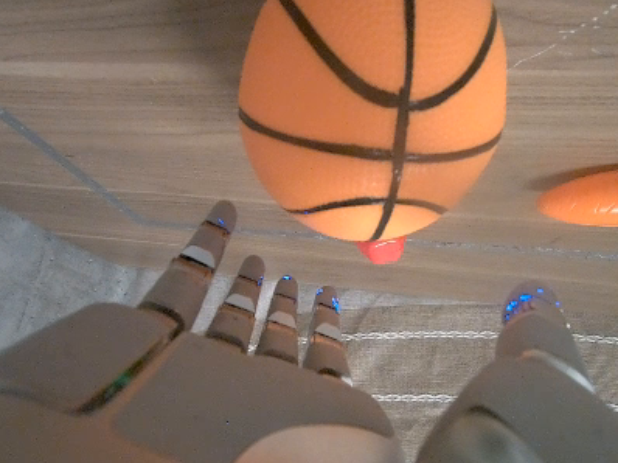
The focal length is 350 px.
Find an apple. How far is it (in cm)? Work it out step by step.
Position in the image: (385, 252)
Edge pixels: (362, 254), (402, 249)
Apparent span = √((402 − 362)² + (254 − 249)²) = 40 px
Physical span ≈ 3.9 cm
Distance = focal length × physical span / apparent span = 350 × 3.9 / 40 = 34.1 cm
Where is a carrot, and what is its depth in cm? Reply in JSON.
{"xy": [615, 198], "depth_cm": 26.8}
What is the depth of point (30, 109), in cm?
29.1
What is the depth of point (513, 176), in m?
0.292
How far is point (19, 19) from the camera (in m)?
0.212
